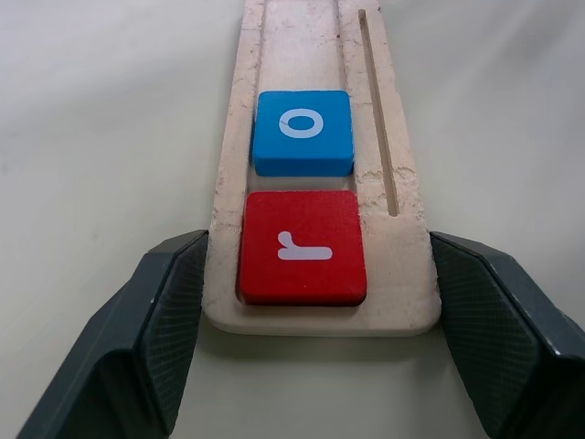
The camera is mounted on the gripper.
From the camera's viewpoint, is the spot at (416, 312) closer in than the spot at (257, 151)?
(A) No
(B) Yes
(B) Yes
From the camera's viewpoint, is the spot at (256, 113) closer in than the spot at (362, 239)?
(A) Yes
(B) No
(B) No
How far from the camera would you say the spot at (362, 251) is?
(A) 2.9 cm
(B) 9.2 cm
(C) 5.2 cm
(B) 9.2 cm
